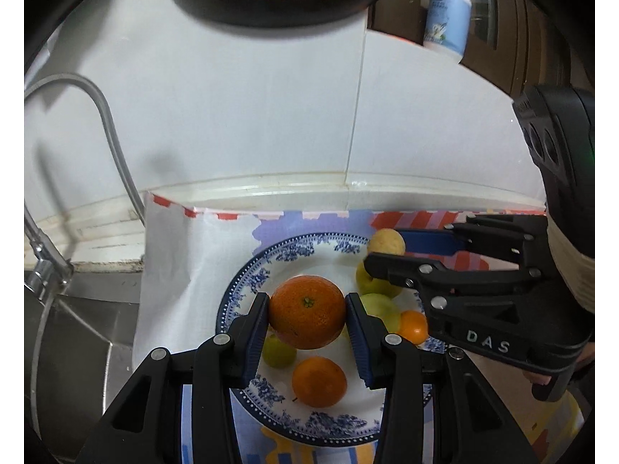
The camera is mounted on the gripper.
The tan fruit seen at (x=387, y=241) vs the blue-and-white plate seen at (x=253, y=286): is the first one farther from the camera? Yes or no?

No.

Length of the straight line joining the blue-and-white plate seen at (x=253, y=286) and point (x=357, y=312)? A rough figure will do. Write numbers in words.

Five inches.

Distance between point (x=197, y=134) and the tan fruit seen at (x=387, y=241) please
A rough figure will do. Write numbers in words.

Nine inches.

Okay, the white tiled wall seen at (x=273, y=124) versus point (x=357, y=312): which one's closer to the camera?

Point (x=357, y=312).

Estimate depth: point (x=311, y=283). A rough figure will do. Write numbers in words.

Four inches.

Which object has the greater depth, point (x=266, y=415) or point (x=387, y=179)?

Point (x=387, y=179).

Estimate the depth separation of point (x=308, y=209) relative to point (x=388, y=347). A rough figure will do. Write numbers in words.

Nine inches.

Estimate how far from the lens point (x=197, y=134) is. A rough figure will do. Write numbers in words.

Eight inches.

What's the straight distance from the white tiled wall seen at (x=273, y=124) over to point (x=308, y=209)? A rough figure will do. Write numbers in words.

Five inches.

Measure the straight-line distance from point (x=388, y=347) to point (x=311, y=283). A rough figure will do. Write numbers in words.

Two inches.

